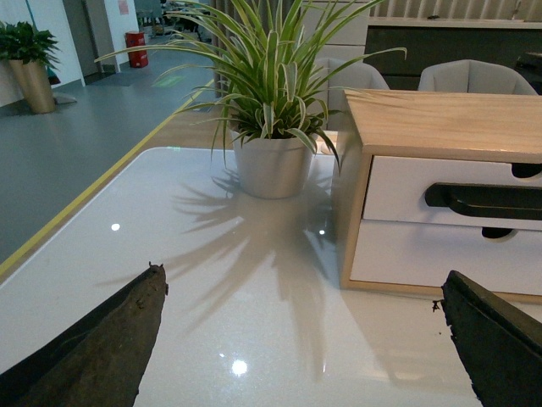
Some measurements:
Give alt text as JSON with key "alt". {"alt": "A potted plant with long striped leaves beside a small wooden drawer unit on a glossy white table, with two dark gripper fingers in the foreground"}
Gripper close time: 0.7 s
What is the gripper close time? The gripper close time is 0.7 s.
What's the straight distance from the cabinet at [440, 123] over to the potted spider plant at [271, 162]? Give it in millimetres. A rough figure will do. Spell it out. two hundred eighty-one millimetres
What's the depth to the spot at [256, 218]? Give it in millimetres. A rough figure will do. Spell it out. six hundred four millimetres
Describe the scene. A glossy white table holds a leafy plant in a pale pot and a wooden unit with white drawer fronts. Behind it are grey chairs, and to the left is a floor with a yellow stripe and another potted plant. Two dark gripper fingers reach in from the bottom corners.
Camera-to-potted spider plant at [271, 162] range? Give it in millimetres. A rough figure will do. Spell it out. five hundred ninety-seven millimetres
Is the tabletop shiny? Yes, it shows reflections.
